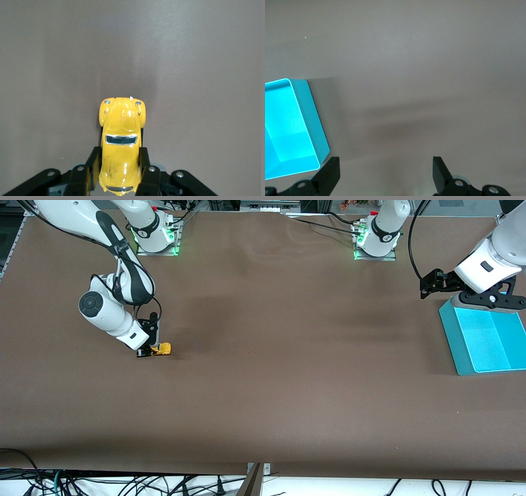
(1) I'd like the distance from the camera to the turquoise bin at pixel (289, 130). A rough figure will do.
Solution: 618 mm
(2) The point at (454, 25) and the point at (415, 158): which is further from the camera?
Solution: The point at (415, 158)
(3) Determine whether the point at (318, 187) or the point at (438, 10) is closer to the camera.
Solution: The point at (318, 187)
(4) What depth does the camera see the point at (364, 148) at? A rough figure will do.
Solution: 633 mm
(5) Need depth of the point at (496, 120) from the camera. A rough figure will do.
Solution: 598 mm
